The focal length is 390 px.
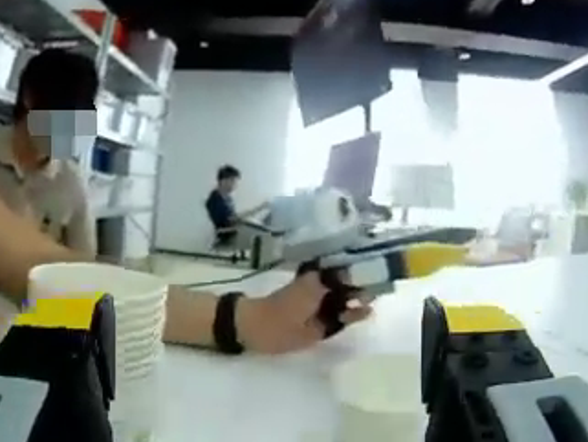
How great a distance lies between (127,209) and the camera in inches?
121.79

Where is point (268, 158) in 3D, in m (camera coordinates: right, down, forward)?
(-0.326, -0.798, 4.932)

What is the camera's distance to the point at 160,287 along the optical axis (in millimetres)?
202

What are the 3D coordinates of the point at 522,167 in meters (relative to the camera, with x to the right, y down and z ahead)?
(3.289, -0.565, 4.869)

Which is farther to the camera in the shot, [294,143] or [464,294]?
[294,143]

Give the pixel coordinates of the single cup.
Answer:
(376, 417)

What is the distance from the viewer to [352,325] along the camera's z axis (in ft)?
1.75

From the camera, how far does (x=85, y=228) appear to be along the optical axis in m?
1.01

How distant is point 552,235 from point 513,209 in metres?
0.89

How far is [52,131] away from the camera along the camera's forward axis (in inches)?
30.19

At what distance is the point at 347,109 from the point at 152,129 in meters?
2.79

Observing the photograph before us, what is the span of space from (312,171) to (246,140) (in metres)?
0.95

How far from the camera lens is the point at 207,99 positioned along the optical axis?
497.0cm

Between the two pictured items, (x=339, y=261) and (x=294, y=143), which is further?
(x=294, y=143)

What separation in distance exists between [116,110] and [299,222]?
252.6cm

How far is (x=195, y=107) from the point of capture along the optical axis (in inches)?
195.80

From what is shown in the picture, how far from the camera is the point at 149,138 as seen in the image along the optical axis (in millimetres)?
3310
